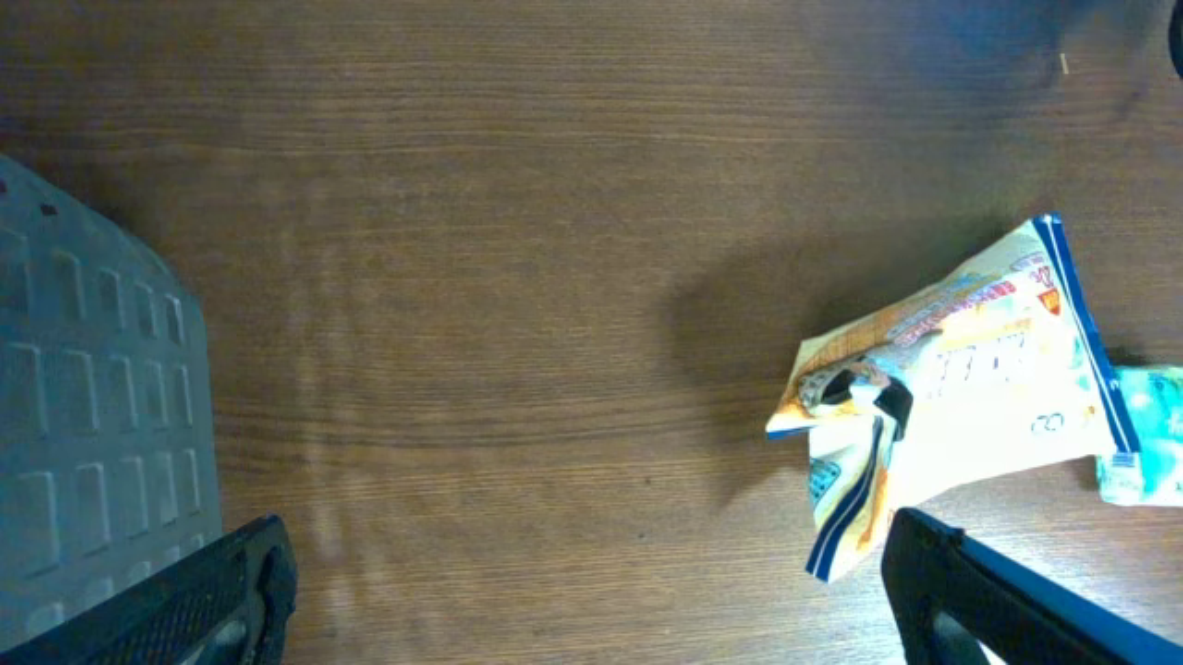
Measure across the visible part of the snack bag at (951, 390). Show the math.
Physical size ≈ 16.8 cm
Endpoints: (809, 451), (1096, 330)
Size in pixels = √((1096 − 809)² + (451 − 330)²) = 311 px
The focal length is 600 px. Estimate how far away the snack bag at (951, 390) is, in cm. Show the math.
Distance = focal length × physical size ÷ size in pixels = 600 × 16.8 ÷ 311 = 32.4 cm
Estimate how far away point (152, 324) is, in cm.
26.1
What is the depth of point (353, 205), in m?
0.326
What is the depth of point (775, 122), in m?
0.353
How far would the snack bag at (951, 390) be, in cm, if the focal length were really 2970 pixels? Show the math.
Distance = focal length × physical size ÷ size in pixels = 2970 × 16.8 ÷ 311 = 160.4 cm
